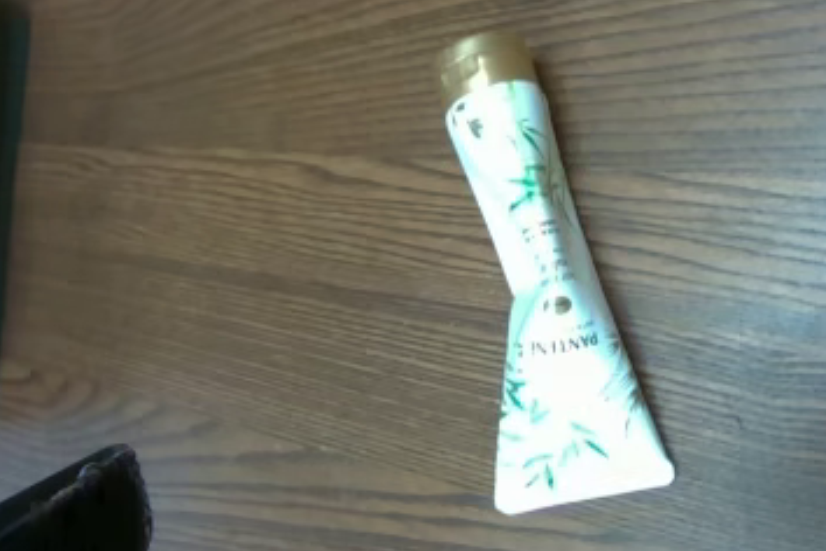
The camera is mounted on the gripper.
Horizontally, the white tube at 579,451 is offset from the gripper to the right.
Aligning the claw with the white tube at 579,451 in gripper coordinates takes 29 mm to the right and 153 mm down.
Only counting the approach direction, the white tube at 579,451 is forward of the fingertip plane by 177 mm.
